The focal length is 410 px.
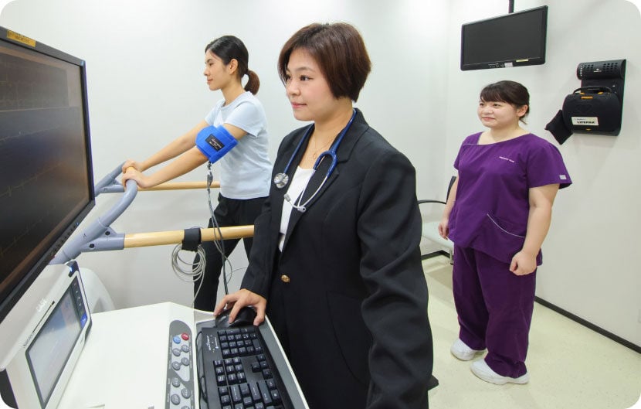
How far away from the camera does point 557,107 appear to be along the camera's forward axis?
8.87 feet

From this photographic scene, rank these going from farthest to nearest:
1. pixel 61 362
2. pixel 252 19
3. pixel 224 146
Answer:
pixel 252 19 > pixel 224 146 > pixel 61 362

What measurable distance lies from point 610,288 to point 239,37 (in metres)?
2.75

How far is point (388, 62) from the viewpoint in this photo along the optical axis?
3213 mm

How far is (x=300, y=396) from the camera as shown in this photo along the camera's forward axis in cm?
79

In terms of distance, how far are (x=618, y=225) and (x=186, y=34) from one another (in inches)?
110

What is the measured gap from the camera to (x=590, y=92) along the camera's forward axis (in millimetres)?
2402

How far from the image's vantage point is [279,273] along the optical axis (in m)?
1.14

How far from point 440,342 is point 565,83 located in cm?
181

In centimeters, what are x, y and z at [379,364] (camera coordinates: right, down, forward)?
(11, 31, 80)

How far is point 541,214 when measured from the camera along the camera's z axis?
1.91m

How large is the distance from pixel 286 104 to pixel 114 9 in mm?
1131

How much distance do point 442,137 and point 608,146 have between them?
1368 millimetres

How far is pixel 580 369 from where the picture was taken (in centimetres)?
226

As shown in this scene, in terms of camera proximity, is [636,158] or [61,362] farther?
[636,158]

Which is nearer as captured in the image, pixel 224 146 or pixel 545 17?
pixel 224 146

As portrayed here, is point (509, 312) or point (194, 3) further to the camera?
point (194, 3)

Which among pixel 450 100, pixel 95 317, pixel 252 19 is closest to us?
pixel 95 317

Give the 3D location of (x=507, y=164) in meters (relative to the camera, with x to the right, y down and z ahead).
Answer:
(0.89, -0.19, 1.98)

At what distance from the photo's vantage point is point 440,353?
2.45 meters

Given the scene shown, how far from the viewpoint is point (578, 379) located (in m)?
2.19

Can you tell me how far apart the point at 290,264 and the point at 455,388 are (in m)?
1.54

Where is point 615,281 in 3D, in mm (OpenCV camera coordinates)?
(1770, 463, 2484)
